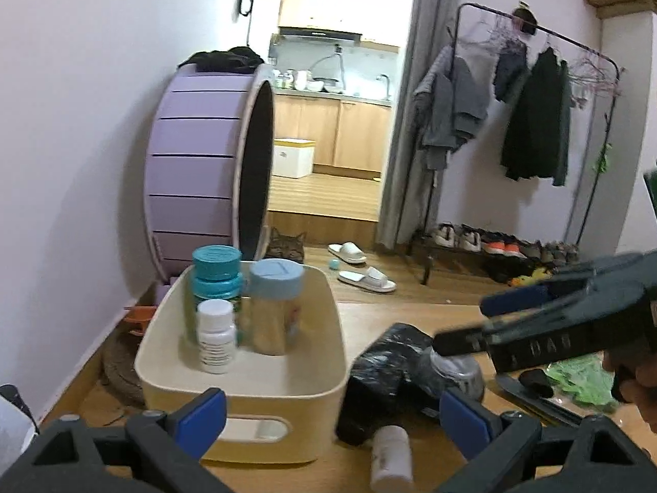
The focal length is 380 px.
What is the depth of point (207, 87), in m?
0.959
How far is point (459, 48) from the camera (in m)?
1.620
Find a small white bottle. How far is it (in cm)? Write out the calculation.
Pixel: (215, 336)
Edge pixels: (215, 298), (217, 373)
Apparent size = √((217 - 215)² + (373 - 298)²) = 75 px
Real size ≈ 6.6 cm
Depth = focal length × real size / apparent size = 380 × 6.6 / 75 = 33.4 cm
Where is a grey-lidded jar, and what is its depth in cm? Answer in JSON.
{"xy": [460, 369], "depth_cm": 28.3}
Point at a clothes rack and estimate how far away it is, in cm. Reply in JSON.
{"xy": [584, 46], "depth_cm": 143.1}
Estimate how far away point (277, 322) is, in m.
0.343
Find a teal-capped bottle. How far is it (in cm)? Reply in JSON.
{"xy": [217, 277], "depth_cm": 32.2}
